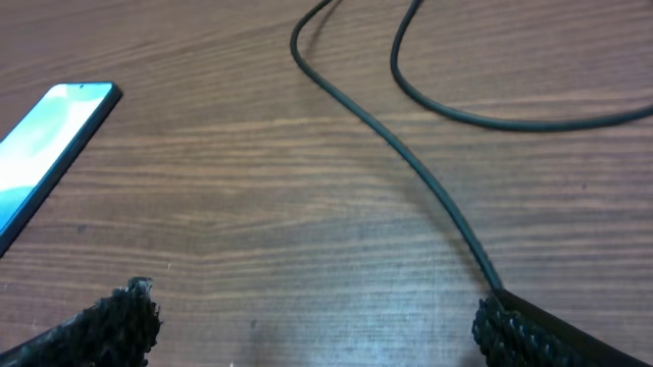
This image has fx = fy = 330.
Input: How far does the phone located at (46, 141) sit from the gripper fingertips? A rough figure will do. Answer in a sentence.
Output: It's 27 centimetres.
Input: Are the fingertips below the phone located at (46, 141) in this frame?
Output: Yes.
